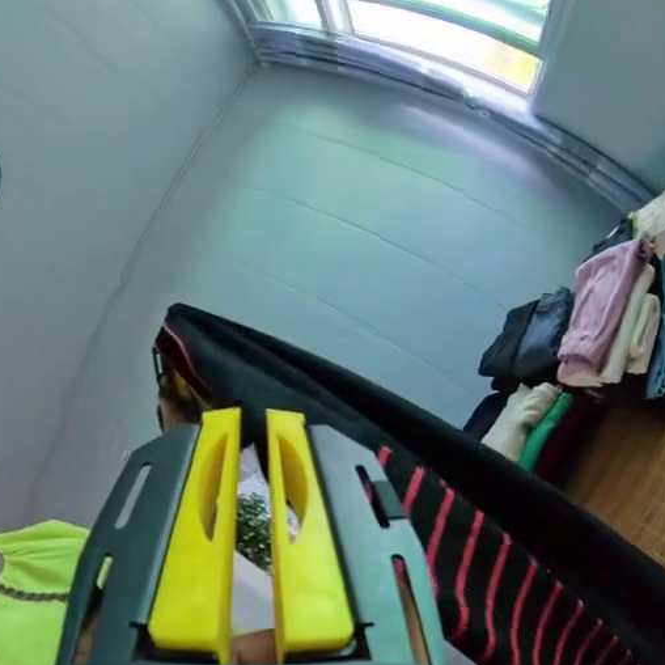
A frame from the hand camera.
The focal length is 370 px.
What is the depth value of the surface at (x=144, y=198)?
The camera is 84.9 in from the surface at (x=144, y=198).
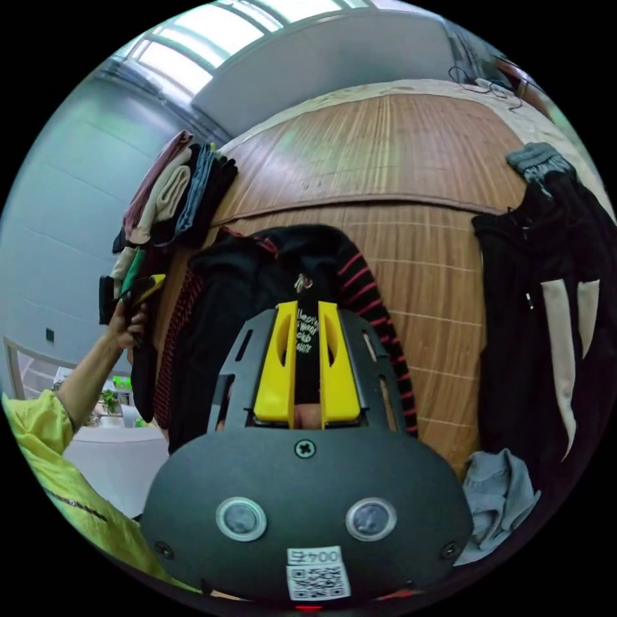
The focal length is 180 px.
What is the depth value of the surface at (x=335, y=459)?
The camera is 1.6 in from the surface at (x=335, y=459).
